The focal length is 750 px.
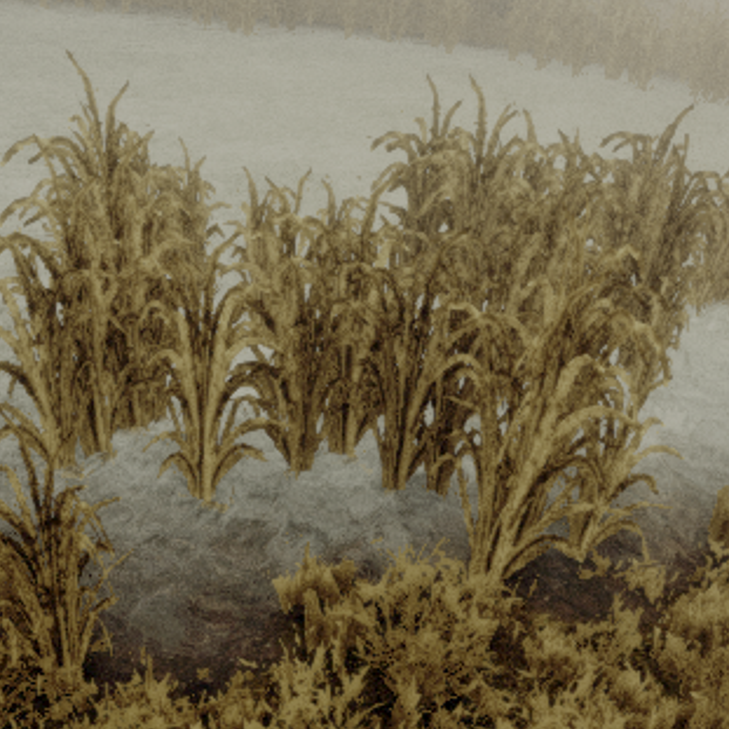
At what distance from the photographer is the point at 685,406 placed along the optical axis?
20.7ft

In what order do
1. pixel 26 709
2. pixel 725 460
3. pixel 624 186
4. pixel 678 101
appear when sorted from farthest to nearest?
pixel 678 101
pixel 624 186
pixel 725 460
pixel 26 709

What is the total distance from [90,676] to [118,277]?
213cm

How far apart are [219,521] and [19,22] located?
15.8m

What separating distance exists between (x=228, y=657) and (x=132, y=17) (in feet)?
60.7

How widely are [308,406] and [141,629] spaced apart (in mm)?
1645

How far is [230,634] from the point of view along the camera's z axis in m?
3.69

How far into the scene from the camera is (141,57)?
619 inches

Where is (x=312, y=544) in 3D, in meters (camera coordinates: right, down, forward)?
(-0.30, 1.09, 4.36)

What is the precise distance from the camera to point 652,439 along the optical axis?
5.79 meters

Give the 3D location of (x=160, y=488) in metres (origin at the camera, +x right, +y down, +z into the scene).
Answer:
(-1.27, 0.81, 4.72)

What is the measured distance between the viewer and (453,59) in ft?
66.1

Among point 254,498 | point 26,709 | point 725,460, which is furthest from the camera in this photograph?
point 725,460

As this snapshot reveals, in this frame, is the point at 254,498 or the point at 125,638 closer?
the point at 125,638

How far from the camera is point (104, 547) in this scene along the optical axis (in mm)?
3220

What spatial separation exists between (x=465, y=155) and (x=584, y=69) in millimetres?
17412

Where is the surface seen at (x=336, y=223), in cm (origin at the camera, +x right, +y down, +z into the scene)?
(-21, -111, 656)

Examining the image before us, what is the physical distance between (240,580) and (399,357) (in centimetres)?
151

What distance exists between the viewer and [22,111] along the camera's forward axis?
11653 mm

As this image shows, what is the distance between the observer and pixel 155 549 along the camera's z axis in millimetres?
4222

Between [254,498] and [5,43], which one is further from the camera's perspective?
[5,43]

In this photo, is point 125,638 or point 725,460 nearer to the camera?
point 125,638

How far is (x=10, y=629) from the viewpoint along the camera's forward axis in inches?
108
